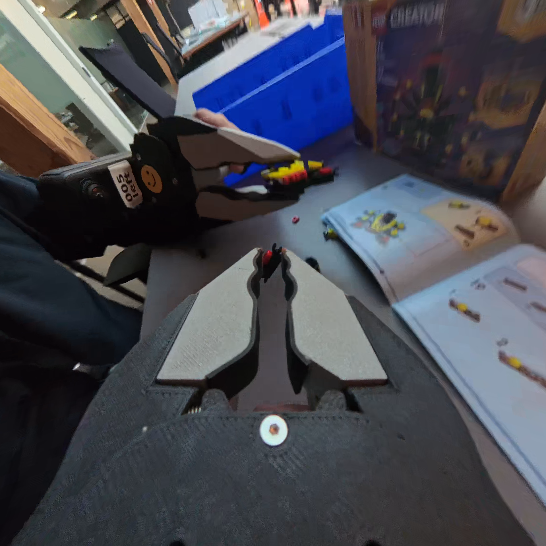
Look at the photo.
[request] Say how far pixel (263, 295) is from the model at (295, 173). In mm, please.
[reply] That's roughly 125 mm.
[request] what depth is pixel (543, 184) at
In mm, please.
[reply] It's roughly 188 mm from the lens.
[request] Depth of the model at (295, 173) from the viewer (mm)?
[reply] The depth is 152 mm.
[request] What's the camera-distance offset of pixel (383, 187) beyond the open instruction booklet at (413, 224) (mm)?
[reply] About 57 mm further away.
[request] Which is farther away in this picture, the blue bin at (280, 97) or the purple lego box at (443, 88)?
[reply] The blue bin is more distant.
[request] Quick one: depth of pixel (474, 468) (mm)?
[reply] Pixel (474, 468) sits about 48 mm away.
